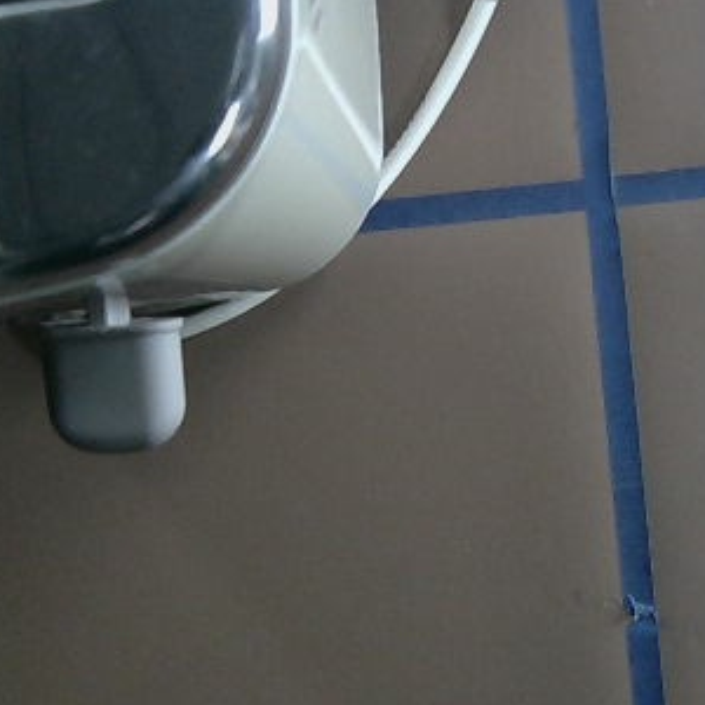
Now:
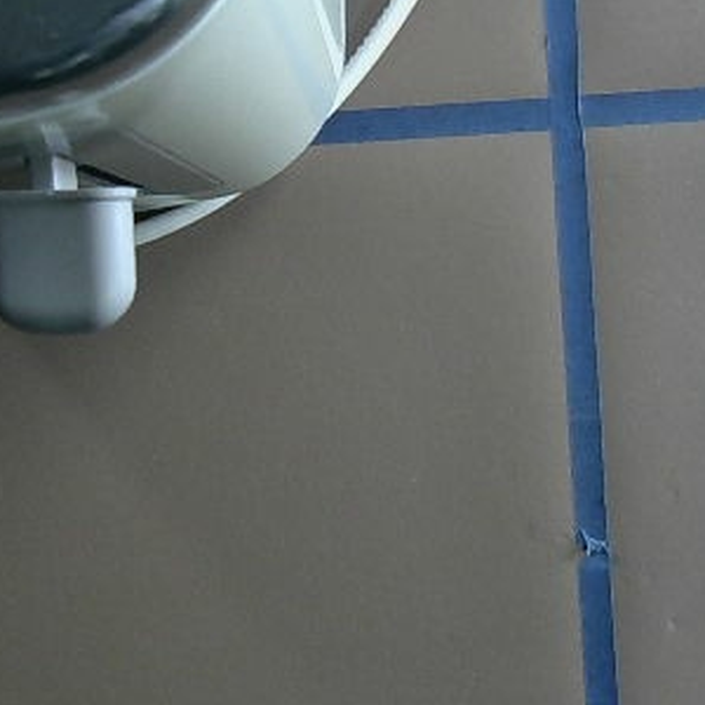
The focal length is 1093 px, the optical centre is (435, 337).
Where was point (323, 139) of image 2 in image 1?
[365, 229]
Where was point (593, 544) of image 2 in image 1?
[640, 609]
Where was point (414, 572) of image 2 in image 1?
[467, 639]
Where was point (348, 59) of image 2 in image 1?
[386, 156]
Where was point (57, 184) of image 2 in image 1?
[111, 321]
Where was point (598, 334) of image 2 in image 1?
[638, 406]
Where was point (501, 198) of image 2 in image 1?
[540, 277]
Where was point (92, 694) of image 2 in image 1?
out of view
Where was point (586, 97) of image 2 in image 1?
[619, 178]
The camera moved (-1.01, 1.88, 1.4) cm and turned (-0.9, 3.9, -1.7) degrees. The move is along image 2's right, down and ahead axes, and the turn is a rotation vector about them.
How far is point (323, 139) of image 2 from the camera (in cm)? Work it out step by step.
Same point in image 1: (365, 229)
Lens distortion: small
Corrected for the turn = (365, 229) rotated by (0.9, -3.9, 1.7) degrees = (293, 208)
Shift in y = 208 - 139 = 69 px
Pixels from centre = 208 - 337 = -129 px
Depth = (focal length * move down - pixels from centre * move ahead) / shift = (1093 * 1.88 - (-129) * 1.4) / 69 = (2054.84 - (-180.6)) / 69 = 2235.44 / 69 = 32.4 cm
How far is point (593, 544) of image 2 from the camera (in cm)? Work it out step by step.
Same point in image 1: (640, 609)
Lens distortion: small
Corrected for the turn = (640, 609) rotated by (0.9, -3.9, 1.7) degrees = (555, 593)
Shift in y = 593 - 544 = 49 px
Pixels from centre = 593 - 337 = 256 px
Depth = (focal length * move down - pixels from centre * move ahead) / shift = (1093 * 1.88 - 256 * 1.4) / 49 = (2054.84 - 358.4) / 49 = 1696.44 / 49 = 34.6 cm
